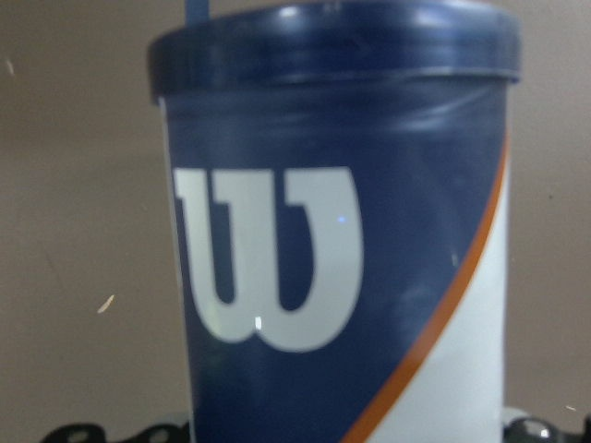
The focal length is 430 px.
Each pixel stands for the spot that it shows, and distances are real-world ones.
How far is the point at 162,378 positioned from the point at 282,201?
0.382 ft

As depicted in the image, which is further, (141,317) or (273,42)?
(141,317)

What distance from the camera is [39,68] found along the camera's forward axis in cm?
17.0

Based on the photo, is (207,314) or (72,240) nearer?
(207,314)

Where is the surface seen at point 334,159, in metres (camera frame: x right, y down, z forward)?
(0.010, -0.017, 0.113)

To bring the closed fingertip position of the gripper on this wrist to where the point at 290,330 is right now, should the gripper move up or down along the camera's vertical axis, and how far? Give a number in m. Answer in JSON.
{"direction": "up", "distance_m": 0.029}

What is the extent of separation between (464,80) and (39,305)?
20.0cm

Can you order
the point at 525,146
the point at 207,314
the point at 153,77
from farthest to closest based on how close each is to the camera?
the point at 525,146, the point at 153,77, the point at 207,314

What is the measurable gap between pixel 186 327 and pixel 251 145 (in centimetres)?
9.7

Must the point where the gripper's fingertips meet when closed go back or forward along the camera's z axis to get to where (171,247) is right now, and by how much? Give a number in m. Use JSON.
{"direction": "forward", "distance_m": 0.022}

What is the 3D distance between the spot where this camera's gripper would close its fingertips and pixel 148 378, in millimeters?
81

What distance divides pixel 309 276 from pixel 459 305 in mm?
101

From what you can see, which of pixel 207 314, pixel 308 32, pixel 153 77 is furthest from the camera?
pixel 153 77

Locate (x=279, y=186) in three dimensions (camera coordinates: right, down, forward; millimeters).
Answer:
(-5, -10, 113)

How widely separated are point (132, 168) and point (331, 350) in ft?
0.376

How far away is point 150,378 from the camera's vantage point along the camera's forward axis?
18.5cm

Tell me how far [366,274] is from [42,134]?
0.142 m

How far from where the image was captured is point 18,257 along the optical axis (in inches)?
6.84

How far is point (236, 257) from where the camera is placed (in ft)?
0.392

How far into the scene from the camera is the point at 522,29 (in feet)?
0.650

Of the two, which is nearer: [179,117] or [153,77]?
[179,117]

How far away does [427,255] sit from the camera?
0.539ft

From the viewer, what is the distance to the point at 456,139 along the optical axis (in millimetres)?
181

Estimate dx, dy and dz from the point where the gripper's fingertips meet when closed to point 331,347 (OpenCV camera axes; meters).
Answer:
(-0.003, -0.024, -0.043)

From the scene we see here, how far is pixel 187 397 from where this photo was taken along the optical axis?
188 mm

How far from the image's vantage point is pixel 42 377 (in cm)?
17.8

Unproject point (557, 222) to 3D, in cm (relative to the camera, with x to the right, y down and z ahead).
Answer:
(12.8, 0.0, 21.0)
